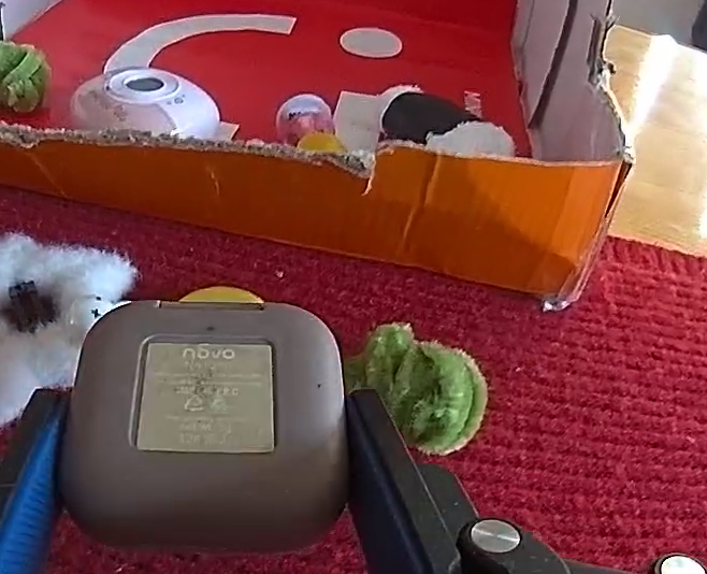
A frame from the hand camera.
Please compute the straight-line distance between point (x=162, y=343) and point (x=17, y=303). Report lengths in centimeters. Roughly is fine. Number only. 7
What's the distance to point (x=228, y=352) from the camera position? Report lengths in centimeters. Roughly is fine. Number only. 11
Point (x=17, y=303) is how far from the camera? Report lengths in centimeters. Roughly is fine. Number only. 15
